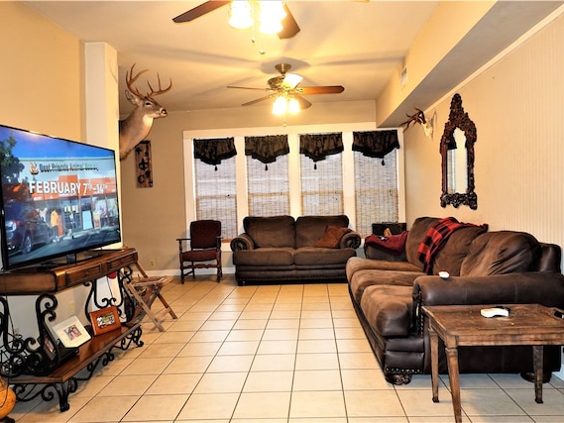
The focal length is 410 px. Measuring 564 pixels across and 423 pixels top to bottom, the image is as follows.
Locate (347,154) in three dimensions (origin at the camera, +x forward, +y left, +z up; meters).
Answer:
(6.90, -1.10, 0.96)

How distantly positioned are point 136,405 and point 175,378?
1.31ft

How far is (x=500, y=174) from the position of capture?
341 centimetres

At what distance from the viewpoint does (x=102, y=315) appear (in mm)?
3349

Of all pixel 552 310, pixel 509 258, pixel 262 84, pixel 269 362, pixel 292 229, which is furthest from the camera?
pixel 292 229

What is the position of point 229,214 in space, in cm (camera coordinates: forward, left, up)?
(705, 89, -5)

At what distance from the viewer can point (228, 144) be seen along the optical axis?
22.7 feet

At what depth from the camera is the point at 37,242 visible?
2.60 metres

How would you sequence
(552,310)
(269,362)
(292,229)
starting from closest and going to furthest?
(552,310) → (269,362) → (292,229)

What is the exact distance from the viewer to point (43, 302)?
316 centimetres

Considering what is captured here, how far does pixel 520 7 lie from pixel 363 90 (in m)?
3.73

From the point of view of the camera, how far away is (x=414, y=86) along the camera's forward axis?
4241mm

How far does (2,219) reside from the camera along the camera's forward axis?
2.34m

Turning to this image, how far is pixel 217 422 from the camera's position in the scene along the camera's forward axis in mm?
2326

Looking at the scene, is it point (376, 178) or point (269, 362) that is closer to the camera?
point (269, 362)

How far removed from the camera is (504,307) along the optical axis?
7.45 ft

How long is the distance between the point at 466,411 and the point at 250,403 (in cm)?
126

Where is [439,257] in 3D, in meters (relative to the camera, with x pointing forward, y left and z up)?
(3.81, -1.46, -0.42)

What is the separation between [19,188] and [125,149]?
2158mm

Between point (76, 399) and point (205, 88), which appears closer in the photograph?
point (76, 399)

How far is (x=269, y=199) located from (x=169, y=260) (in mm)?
1956

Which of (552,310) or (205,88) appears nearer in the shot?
(552,310)

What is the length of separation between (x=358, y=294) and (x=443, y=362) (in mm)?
1112
